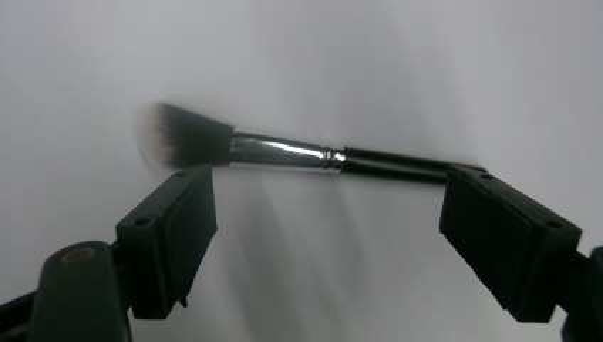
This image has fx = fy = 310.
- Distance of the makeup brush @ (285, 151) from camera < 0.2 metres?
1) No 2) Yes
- 2
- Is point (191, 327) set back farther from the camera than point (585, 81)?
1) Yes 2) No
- 2
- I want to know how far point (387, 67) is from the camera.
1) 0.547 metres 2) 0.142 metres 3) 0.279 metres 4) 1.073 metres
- 2
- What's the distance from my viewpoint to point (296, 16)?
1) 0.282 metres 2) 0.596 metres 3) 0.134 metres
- 3
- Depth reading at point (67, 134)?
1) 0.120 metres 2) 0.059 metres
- 1
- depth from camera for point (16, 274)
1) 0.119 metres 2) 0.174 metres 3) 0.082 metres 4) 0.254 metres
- 1
